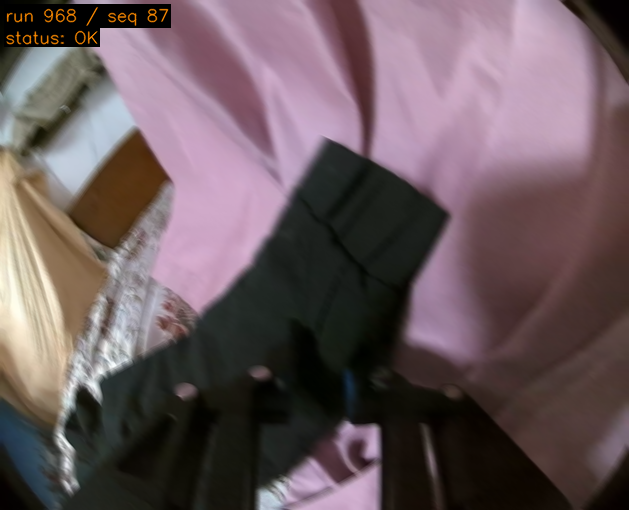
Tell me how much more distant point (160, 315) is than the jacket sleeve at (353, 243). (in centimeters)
18.1 cm.
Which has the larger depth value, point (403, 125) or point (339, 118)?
Point (339, 118).
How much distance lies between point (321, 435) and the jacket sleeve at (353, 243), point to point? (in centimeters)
10.5 cm.
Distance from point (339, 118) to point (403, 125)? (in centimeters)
4.6 cm.
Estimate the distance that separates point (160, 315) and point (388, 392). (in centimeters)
34.8 cm.
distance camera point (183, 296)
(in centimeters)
30.6 cm.
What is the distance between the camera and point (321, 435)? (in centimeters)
10.9 cm.
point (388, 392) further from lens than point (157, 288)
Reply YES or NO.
NO.
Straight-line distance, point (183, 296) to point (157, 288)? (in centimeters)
10.3 cm.
